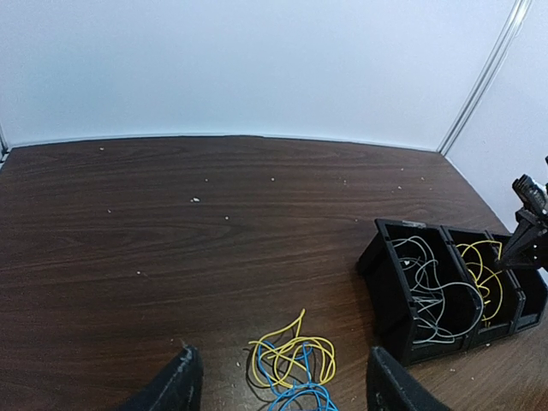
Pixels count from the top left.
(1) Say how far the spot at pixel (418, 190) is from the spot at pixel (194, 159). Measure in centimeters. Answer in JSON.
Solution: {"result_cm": 46.8}
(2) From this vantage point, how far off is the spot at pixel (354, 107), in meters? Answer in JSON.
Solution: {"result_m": 0.626}
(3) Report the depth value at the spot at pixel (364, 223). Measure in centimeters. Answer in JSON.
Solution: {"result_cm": 46.4}
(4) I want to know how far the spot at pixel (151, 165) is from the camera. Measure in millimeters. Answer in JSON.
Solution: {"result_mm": 431}
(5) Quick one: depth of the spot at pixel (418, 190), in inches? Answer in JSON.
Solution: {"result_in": 23.2}
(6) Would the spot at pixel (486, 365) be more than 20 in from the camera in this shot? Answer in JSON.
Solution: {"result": false}
